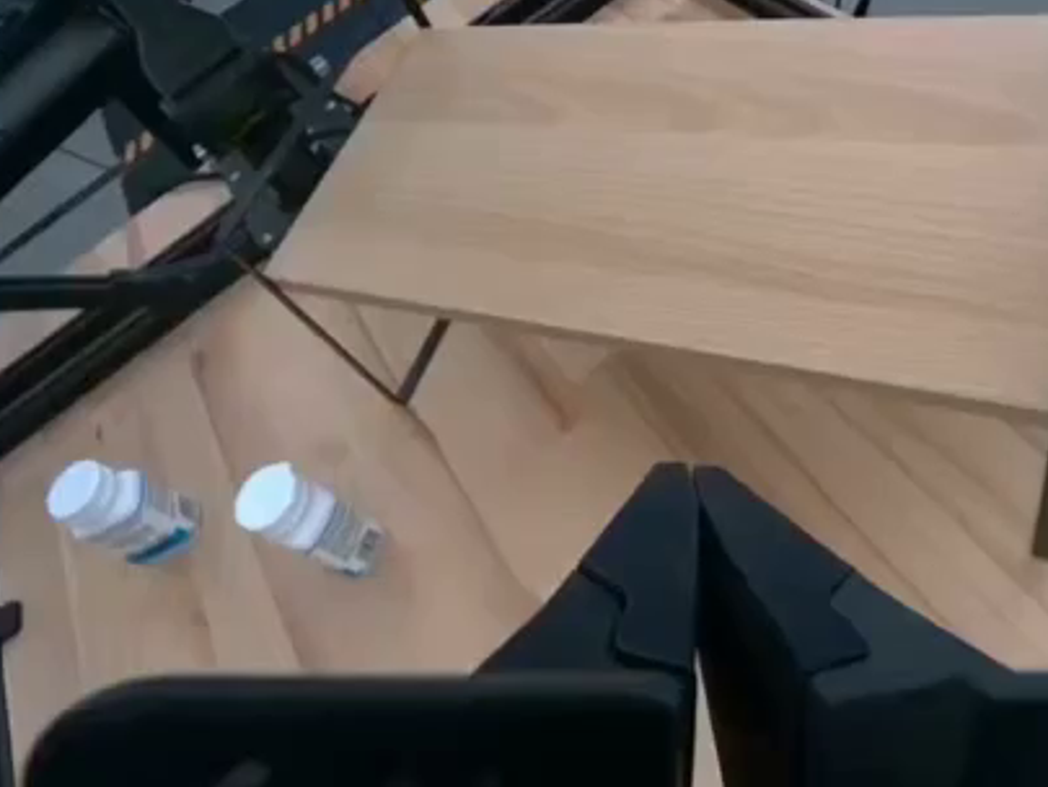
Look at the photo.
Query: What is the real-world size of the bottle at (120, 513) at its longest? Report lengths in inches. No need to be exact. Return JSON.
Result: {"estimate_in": 4}
